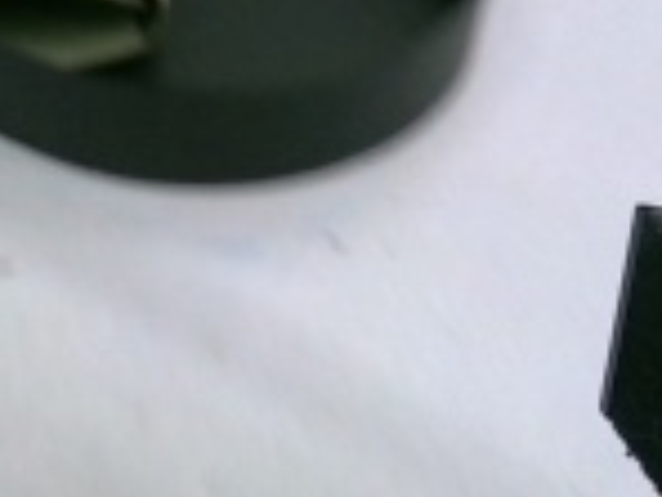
the spot at pixel (628, 78) depth = 276 mm
the tray at (315, 87) depth = 215 mm
the spot at pixel (431, 279) depth = 219 mm
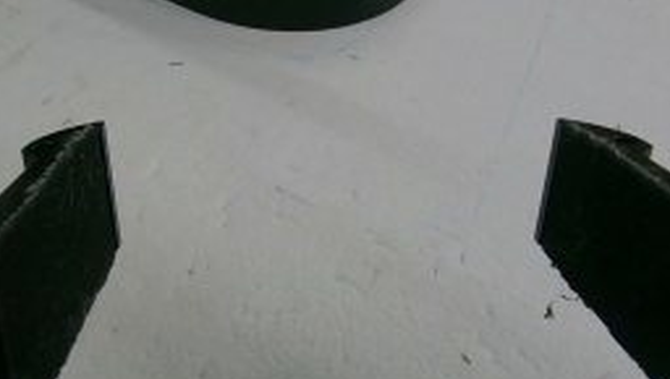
the smudged white mat at (315, 265) depth = 179 mm
the spot at pixel (388, 317) depth = 172 mm
the spot at pixel (626, 262) depth = 92 mm
